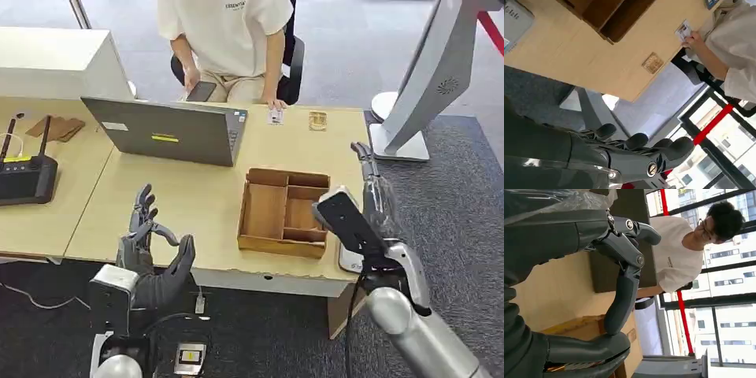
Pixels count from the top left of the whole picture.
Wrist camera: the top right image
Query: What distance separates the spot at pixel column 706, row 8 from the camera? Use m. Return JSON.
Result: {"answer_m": 0.64}
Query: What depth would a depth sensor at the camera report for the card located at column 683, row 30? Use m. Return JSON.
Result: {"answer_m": 0.65}
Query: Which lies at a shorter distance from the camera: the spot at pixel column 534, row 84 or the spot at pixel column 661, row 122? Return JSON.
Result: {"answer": "spot at pixel column 534, row 84"}
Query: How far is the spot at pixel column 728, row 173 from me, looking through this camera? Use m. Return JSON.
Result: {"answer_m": 3.15}
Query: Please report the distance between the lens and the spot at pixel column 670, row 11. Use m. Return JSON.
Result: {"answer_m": 0.56}
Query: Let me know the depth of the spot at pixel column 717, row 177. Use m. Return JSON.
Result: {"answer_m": 3.32}
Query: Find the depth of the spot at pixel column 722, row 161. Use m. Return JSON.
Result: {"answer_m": 3.25}
